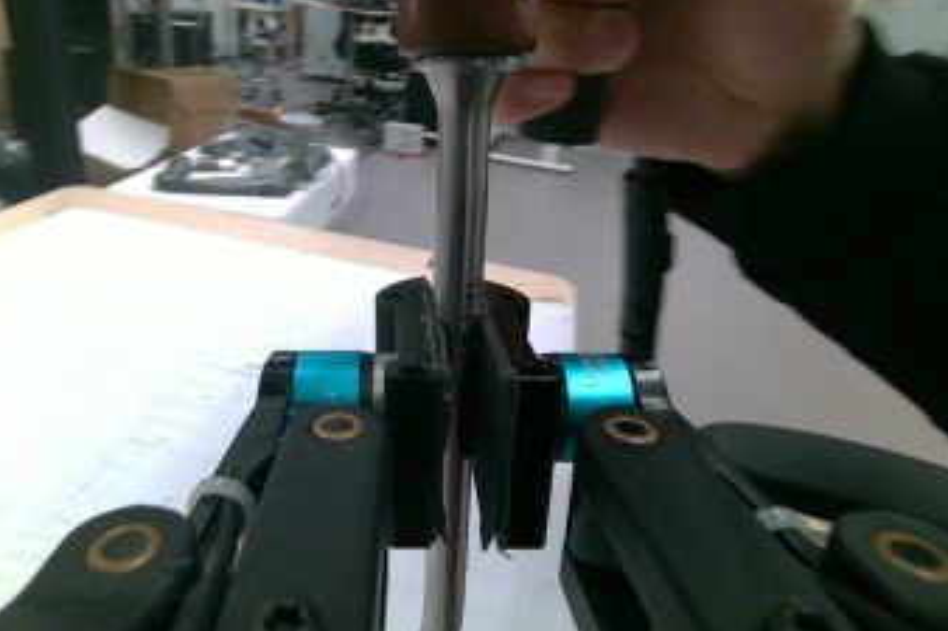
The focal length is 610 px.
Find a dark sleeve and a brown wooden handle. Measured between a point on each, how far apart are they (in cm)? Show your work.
Dark sleeve: pixel (859, 234), depth ~ 19.4 cm
Brown wooden handle: pixel (466, 9), depth ~ 8.0 cm
Offset across the image ~ 14.2 cm
Depth offset = 19.4 - 8.0 = 11.4 cm
Distance = sqrt(offset across the image**2 + depth offset**2) = sqrt(14.2**2 + 11.4**2) = 18.2 cm
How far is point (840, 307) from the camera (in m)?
0.21
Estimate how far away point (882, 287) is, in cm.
19.9
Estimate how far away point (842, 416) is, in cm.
151.4
